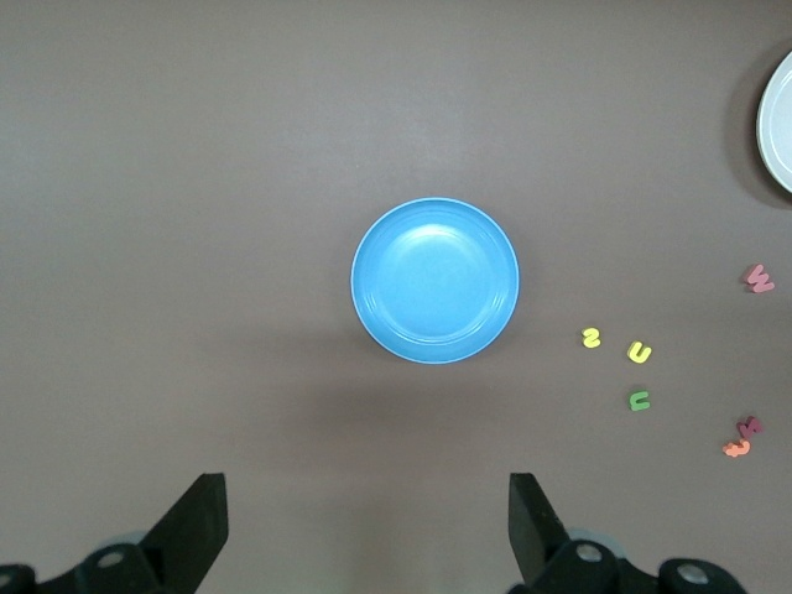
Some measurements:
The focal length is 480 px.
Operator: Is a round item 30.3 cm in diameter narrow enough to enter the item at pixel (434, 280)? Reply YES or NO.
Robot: NO
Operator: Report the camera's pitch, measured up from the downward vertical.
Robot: 8°
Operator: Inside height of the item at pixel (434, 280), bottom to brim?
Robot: 1.7 cm
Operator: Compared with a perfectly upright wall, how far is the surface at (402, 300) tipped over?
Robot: 89°
